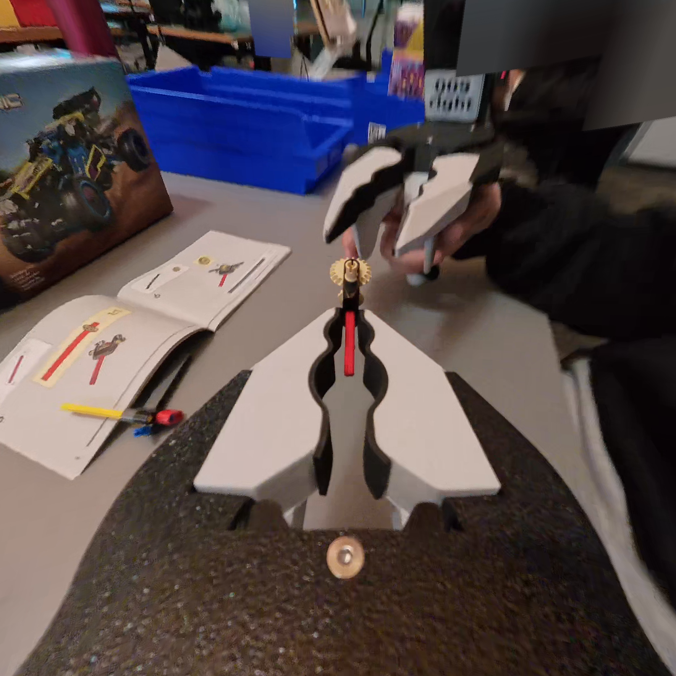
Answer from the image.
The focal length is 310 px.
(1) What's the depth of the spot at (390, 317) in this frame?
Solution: about 10.9 inches
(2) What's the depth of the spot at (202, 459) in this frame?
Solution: about 2.8 inches
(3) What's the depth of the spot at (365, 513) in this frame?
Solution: about 6.6 inches
